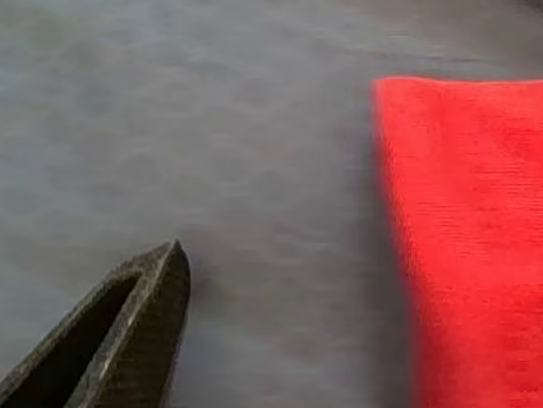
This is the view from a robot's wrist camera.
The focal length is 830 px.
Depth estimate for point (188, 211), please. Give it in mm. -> 133
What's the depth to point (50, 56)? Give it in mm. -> 145
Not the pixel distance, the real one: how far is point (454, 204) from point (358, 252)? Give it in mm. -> 17
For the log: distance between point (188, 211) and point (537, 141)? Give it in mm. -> 55
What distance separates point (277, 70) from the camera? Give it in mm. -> 144
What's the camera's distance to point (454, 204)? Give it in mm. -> 124
